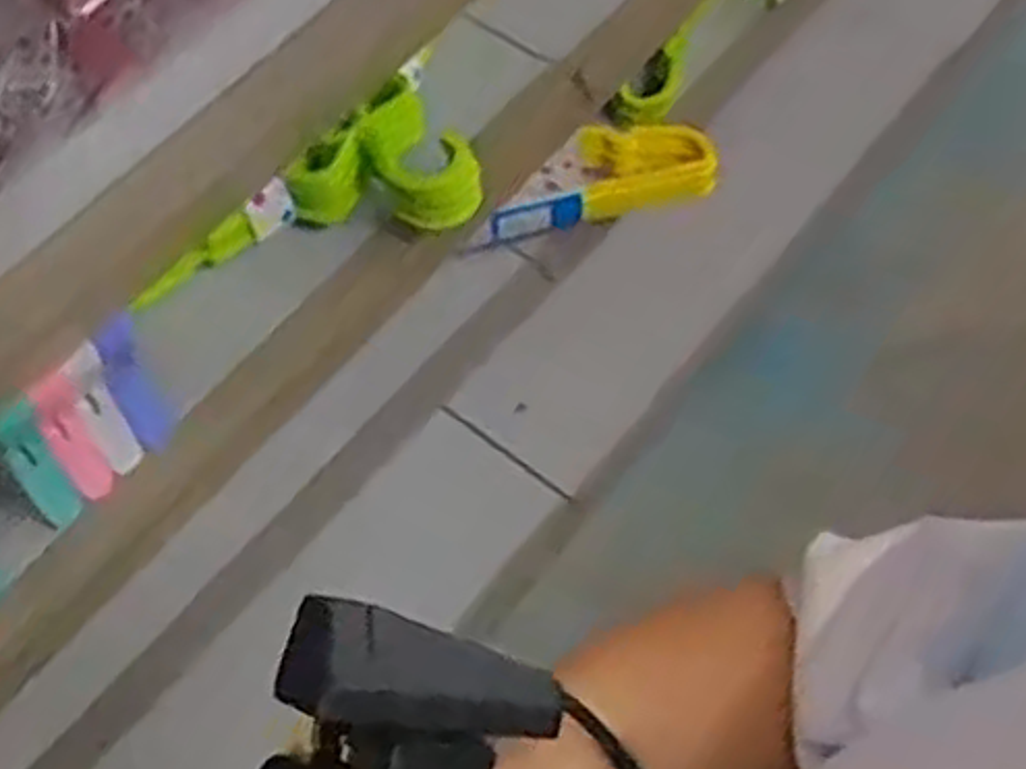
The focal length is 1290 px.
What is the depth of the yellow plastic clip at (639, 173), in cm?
117.6
